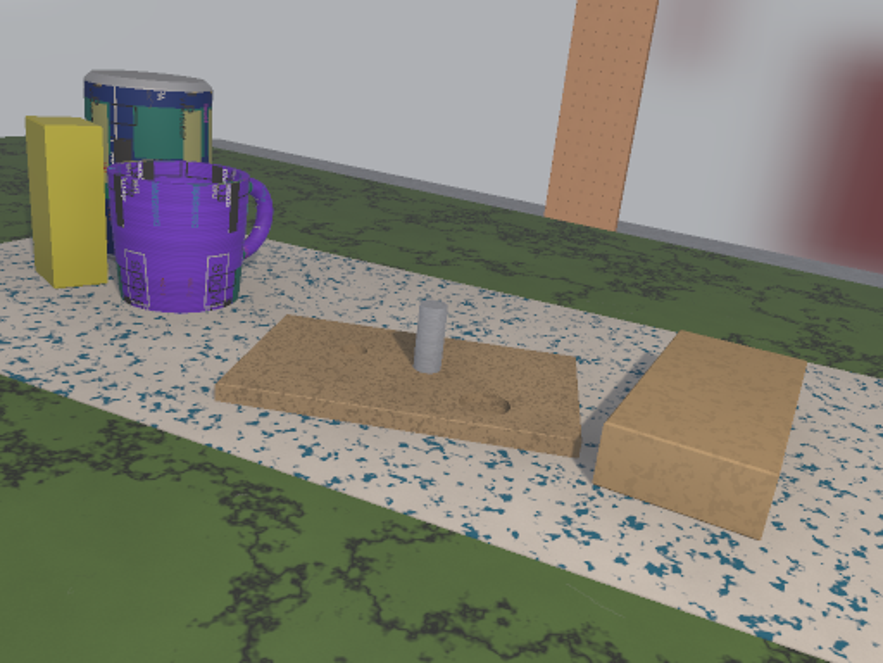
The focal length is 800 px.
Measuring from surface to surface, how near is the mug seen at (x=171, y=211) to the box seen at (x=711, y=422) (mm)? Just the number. 225
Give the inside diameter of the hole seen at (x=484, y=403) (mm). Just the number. 22
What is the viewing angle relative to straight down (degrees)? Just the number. 70
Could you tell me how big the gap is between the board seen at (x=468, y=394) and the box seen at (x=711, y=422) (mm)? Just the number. 11
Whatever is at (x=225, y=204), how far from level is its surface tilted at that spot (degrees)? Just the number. 88
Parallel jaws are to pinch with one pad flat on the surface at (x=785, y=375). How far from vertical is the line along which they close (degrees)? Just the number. 0
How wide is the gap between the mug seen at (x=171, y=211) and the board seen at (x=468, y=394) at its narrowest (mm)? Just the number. 43
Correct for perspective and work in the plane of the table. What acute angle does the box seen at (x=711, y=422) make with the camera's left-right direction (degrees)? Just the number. 62
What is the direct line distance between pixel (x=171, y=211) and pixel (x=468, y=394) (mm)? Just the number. 179
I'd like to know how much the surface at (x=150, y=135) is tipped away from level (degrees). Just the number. 90
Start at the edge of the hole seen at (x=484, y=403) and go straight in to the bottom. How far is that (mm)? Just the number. 4
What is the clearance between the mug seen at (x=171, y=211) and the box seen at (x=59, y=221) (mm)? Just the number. 7
